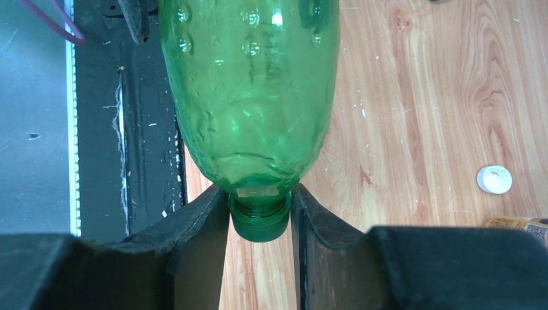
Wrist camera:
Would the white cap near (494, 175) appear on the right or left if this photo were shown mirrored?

left

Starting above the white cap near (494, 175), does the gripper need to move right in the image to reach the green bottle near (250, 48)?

no

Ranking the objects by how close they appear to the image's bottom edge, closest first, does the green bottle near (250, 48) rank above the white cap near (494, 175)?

no

